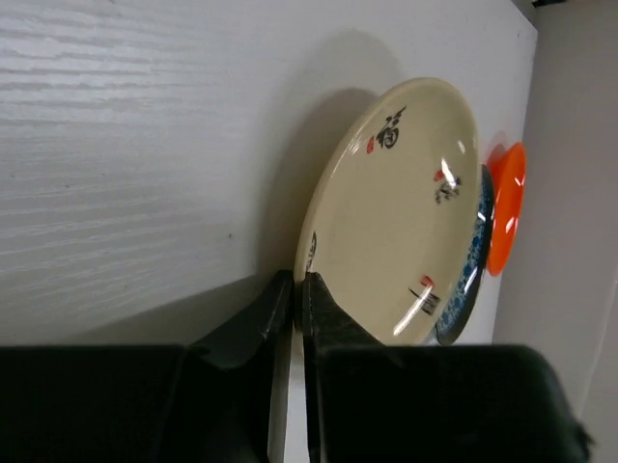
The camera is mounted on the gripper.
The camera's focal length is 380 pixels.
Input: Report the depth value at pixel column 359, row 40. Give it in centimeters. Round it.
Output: Roughly 16 cm.
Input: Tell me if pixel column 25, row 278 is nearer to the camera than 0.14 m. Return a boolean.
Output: True
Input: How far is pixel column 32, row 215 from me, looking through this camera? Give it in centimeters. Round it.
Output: Pixel column 32, row 215 sits about 8 cm away.
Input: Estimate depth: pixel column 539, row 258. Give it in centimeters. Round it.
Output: Roughly 60 cm from the viewpoint.
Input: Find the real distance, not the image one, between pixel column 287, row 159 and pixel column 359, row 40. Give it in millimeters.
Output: 68 mm
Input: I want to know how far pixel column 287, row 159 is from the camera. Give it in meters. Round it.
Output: Close to 0.14 m.
